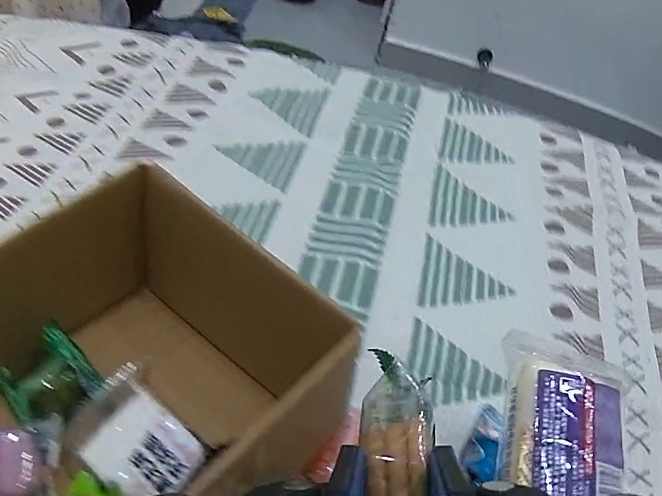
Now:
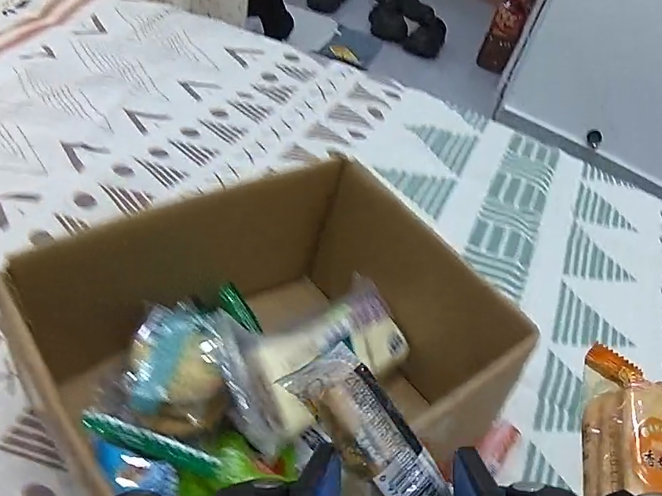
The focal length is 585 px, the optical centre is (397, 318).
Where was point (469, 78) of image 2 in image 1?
[351, 16]
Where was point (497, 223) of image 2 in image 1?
[352, 182]
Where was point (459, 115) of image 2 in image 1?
[308, 70]
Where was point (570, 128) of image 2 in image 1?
[458, 50]
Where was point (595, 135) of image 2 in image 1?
[485, 53]
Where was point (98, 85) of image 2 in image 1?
out of view
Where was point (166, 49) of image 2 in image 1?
[2, 64]
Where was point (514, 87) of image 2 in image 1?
[396, 18]
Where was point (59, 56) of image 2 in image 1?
out of view
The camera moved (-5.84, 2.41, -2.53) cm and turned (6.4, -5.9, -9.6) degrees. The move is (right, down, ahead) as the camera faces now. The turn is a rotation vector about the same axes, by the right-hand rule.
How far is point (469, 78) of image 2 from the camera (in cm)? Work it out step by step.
Match in image 1: (351, 16)
Lens distortion: too large to triangulate
Depth by eye ≈ 169.7 cm
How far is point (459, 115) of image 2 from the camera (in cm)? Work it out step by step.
Match in image 1: (308, 70)
Lens distortion: too large to triangulate
Depth by eye ≈ 58.3 cm
